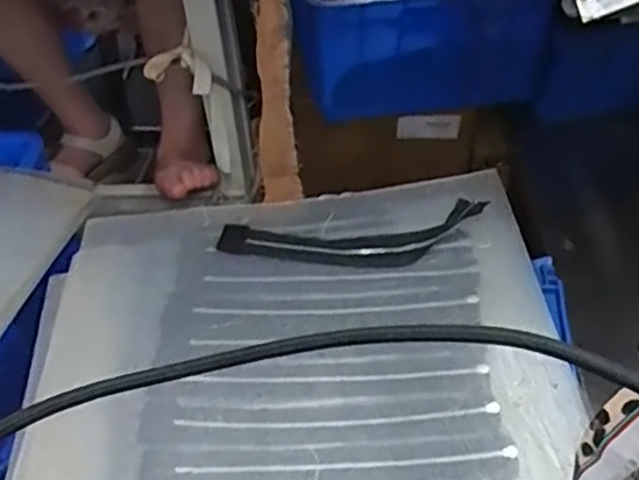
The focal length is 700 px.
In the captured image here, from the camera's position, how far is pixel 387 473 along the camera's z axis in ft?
1.82

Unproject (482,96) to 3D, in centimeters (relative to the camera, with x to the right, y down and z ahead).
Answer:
(27.0, -23.9, 114.6)

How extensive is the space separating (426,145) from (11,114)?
29.60 inches

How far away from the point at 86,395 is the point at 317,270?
0.48m

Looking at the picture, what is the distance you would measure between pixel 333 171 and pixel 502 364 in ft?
2.12

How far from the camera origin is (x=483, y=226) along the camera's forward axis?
27.89 inches

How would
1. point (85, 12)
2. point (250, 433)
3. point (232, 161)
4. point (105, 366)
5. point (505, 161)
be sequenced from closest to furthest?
1. point (250, 433)
2. point (105, 366)
3. point (232, 161)
4. point (505, 161)
5. point (85, 12)

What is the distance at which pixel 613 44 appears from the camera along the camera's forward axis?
3.431ft

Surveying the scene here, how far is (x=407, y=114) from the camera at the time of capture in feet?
3.80

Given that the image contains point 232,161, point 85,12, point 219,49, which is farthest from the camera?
point 85,12

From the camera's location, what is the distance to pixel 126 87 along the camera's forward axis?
1.36 m

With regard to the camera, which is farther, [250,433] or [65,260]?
[65,260]

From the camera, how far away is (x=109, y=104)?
1.39 meters

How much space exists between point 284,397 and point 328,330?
0.08m

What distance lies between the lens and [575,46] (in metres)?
1.07

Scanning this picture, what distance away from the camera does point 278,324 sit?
2.182ft

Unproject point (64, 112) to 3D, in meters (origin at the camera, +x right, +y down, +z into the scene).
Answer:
(-0.457, -0.229, 1.284)

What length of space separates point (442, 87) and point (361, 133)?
0.15m

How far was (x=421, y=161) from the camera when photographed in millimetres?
1243

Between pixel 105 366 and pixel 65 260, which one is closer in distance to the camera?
pixel 105 366

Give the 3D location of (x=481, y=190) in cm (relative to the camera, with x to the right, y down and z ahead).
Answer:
(17.3, -5.3, 73.7)

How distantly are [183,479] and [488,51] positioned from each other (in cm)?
80.0

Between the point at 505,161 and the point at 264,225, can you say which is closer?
the point at 264,225
